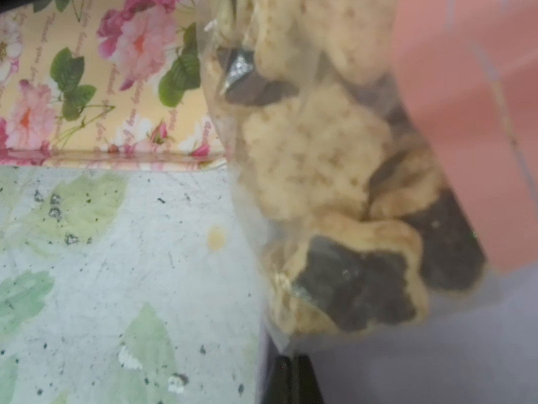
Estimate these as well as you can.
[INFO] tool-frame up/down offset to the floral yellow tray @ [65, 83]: Up 54 millimetres.
